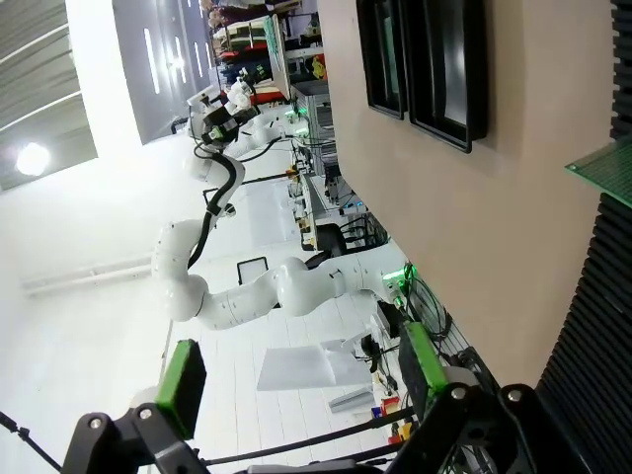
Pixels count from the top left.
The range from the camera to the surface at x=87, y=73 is 132.2 in.
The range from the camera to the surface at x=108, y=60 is 133.4 in.
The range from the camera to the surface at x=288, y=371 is 48.6 in.
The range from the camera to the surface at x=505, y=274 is 12.9 in.
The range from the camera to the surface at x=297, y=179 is 115.7 in.
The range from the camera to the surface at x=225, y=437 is 98.8 in.
